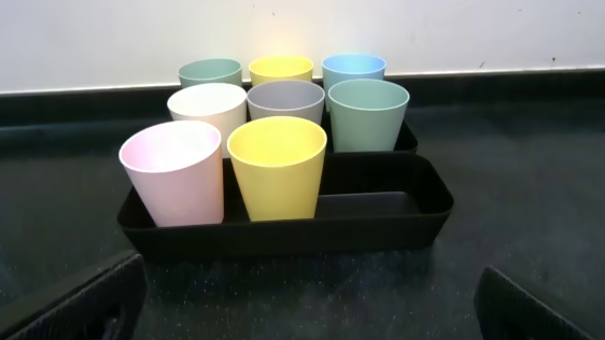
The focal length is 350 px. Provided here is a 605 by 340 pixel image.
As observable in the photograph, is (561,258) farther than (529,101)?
No

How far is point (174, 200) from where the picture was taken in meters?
0.259

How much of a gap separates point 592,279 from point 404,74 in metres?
0.339

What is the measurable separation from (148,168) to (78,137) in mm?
268

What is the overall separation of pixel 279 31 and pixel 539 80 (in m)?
0.380

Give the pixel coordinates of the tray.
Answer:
(388, 210)

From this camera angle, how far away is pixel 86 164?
0.418 m

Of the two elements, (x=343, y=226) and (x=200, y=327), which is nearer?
(x=200, y=327)

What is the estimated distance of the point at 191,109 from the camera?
13.94 inches

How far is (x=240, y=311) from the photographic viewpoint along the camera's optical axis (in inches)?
9.74

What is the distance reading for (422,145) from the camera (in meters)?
0.432

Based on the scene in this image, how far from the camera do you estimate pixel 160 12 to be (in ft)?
1.492

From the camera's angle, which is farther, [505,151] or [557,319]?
[505,151]

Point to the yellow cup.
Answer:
(277, 166)

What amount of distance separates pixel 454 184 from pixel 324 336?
0.221m

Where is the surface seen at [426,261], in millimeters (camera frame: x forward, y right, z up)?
(283, 100, -74)

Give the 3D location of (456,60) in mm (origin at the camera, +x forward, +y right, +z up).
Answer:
(505, 221, 156)

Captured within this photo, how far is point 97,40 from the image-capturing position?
46.9cm

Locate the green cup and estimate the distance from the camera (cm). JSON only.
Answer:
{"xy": [366, 113], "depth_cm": 32.7}

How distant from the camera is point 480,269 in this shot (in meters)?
0.276
